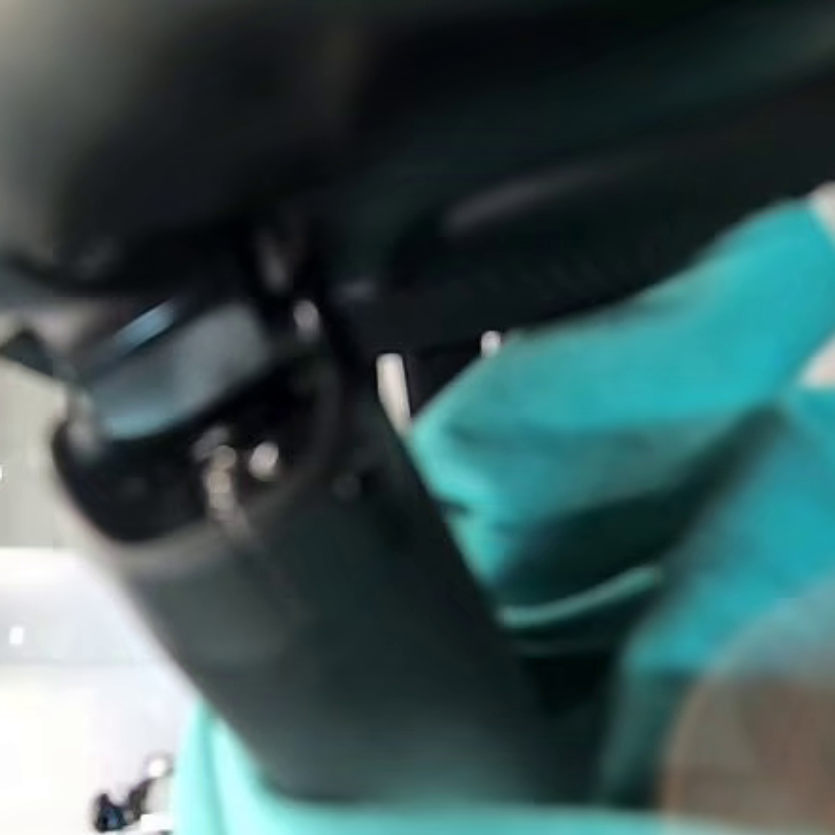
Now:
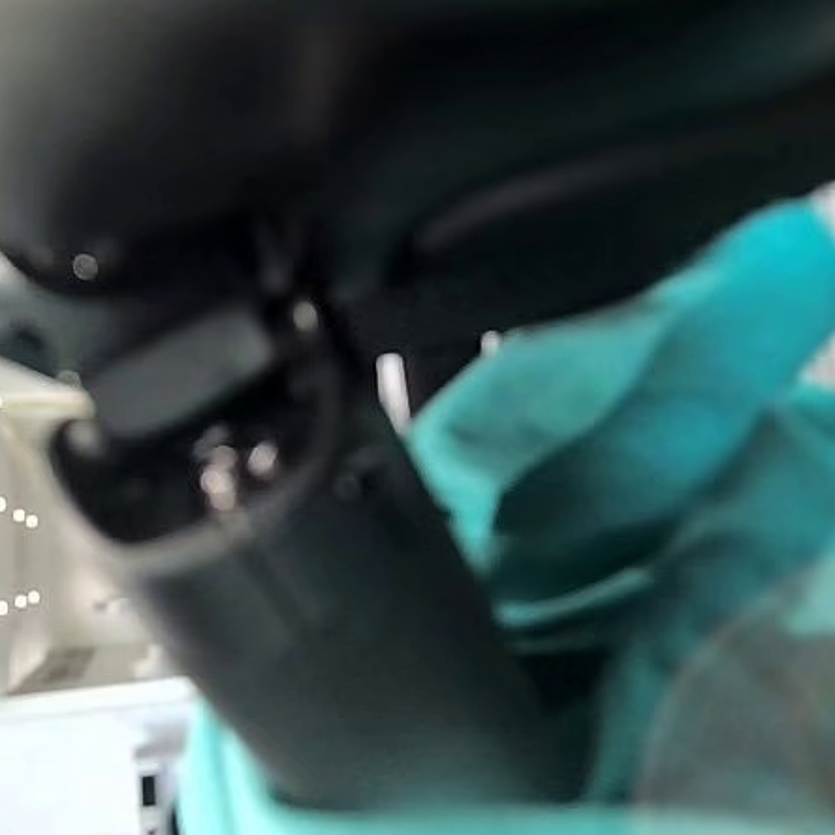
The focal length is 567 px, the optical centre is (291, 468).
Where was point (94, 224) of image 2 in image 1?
on the gripper
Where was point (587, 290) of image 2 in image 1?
on the gripper
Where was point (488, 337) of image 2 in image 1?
on the gripper
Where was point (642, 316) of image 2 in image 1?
moved
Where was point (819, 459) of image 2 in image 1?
moved
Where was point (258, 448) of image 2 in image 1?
moved
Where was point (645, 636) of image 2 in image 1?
moved
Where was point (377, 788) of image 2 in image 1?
moved
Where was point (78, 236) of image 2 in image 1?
on the gripper
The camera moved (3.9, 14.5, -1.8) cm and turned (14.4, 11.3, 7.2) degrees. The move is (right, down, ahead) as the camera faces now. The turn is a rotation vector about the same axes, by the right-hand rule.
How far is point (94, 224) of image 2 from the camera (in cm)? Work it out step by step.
In image 1: it moves with the camera, so can't triangulate
Depth ≈ 5.0 cm
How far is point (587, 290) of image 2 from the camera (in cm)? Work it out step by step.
In image 1: it moves with the camera, so can't triangulate
Depth ≈ 6.3 cm
